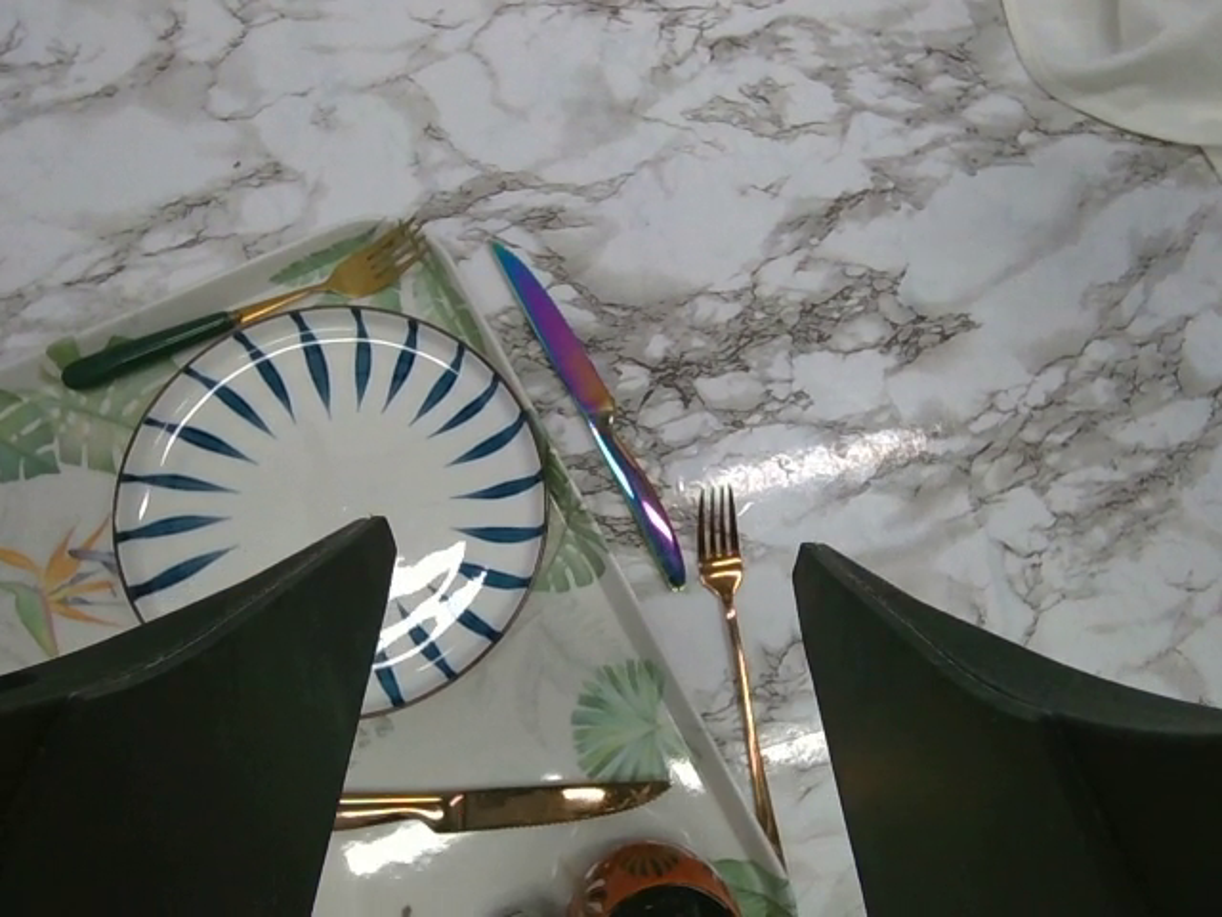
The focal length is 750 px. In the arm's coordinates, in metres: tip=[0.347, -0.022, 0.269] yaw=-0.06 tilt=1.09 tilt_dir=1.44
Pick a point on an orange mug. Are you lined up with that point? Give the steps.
Orange mug: at (652, 877)
Spot straight below the gripper: (538, 600)
Error right in the image ≈ 0.049 m
Error up in the image ≈ -0.121 m
Image right, in the arm's axes = (cos(yaw), sin(yaw)) = (cos(-0.06), sin(-0.06)) = (0.998, -0.060)
Image up, in the arm's axes = (-sin(yaw), cos(yaw)) = (0.060, 0.998)
Move = error right × image right + error up × image up = 0.049 × (0.998, -0.060) + (-0.121) × (0.060, 0.998) = (0.042, -0.124) m
Goal = tip + move = (0.347, -0.022) + (0.042, -0.124) = (0.389, -0.146) m
Length of the move = √(0.042² + (-0.124)²) = 0.131 m
Lined up (within 0.02 m)? 0.131 ≥ 0.02, so no
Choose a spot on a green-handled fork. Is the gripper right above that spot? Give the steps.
Green-handled fork: at (371, 268)
Spot straight below the gripper: (538, 600)
Error right in the image ≈ -0.094 m
Error up in the image ≈ 0.175 m
Image right, in the arm's axes = (cos(yaw), sin(yaw)) = (cos(-0.06), sin(-0.06)) = (0.998, -0.060)
Image up, in the arm's axes = (-sin(yaw), cos(yaw)) = (0.060, 0.998)
Move = error right × image right + error up × image up = -0.094 × (0.998, -0.060) + 0.175 × (0.060, 0.998) = (-0.083, 0.180) m
Goal = tip + move = (0.347, -0.022) + (-0.083, 0.180) = (0.264, 0.158) m
Length of the move = √((-0.083)² + 0.180²) = 0.198 m
Lined up (within 0.02 m)? 0.198 ≥ 0.02, so no
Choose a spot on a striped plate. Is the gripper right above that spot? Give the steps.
Striped plate: at (333, 415)
Spot straight below the gripper: (538, 600)
Error right in the image ≈ -0.106 m
Error up in the image ≈ 0.092 m
Image right, in the arm's axes = (cos(yaw), sin(yaw)) = (cos(-0.06), sin(-0.06)) = (0.998, -0.060)
Image up, in the arm's axes = (-sin(yaw), cos(yaw)) = (0.060, 0.998)
Move = error right × image right + error up × image up = -0.106 × (0.998, -0.060) + 0.092 × (0.060, 0.998) = (-0.100, 0.098) m
Goal = tip + move = (0.347, -0.022) + (-0.100, 0.098) = (0.247, 0.076) m
Length of the move = √((-0.100)² + 0.098²) = 0.140 m
Lined up (within 0.02 m)? 0.140 ≥ 0.02, so no
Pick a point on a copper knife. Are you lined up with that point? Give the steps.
Copper knife: at (554, 803)
Spot straight below the gripper: (538, 600)
Error right in the image ≈ 0.010 m
Error up in the image ≈ -0.100 m
Image right, in the arm's axes = (cos(yaw), sin(yaw)) = (cos(-0.06), sin(-0.06)) = (0.998, -0.060)
Image up, in the arm's axes = (-sin(yaw), cos(yaw)) = (0.060, 0.998)
Move = error right × image right + error up × image up = 0.010 × (0.998, -0.060) + (-0.100) × (0.060, 0.998) = (0.004, -0.100) m
Goal = tip + move = (0.347, -0.022) + (0.004, -0.100) = (0.351, -0.122) m
Length of the move = √(0.004² + (-0.100)²) = 0.100 m
Lined up (within 0.02 m)? 0.100 ≥ 0.02, so no
